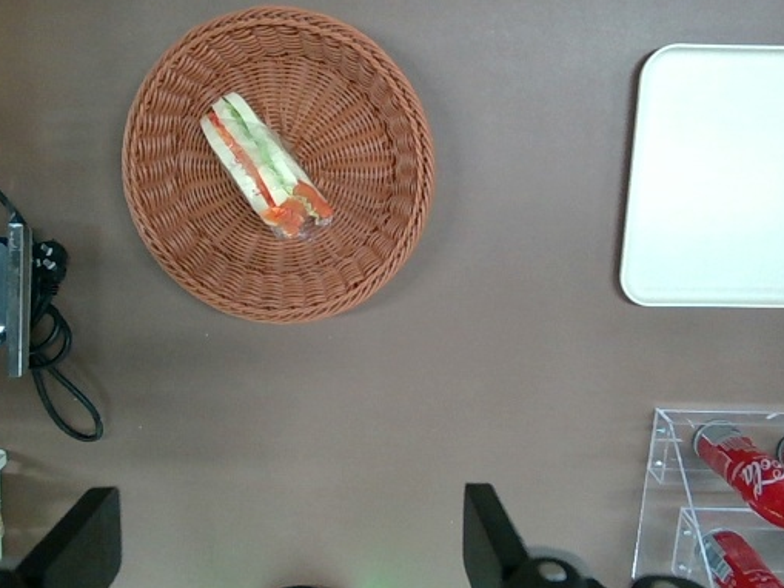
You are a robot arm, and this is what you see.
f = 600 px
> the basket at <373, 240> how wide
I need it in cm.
roughly 29.0 cm
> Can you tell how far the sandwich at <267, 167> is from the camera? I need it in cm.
About 50.5 cm from the camera.
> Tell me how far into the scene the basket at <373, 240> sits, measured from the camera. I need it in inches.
Roughly 23.7 in.
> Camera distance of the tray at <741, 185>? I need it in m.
0.611 m, roughly.
